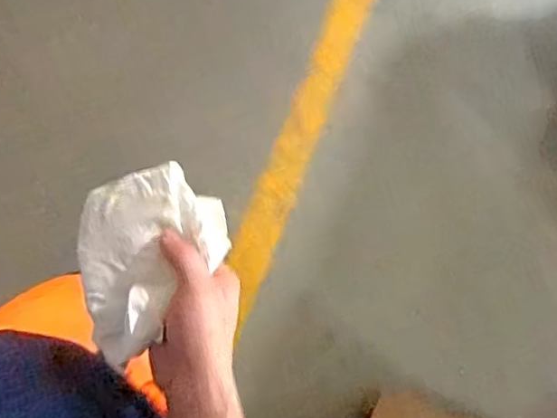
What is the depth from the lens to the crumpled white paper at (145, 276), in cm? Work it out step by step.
Edges: (123, 176), (123, 370)
True size parallel to the image plane ≈ 14.4 cm
Apparent size = 370 − 176 = 194 px
Focal length ≈ 550 px
Distance = focal length × true size / apparent size = 550 × 14.4 / 194 = 40.8 cm
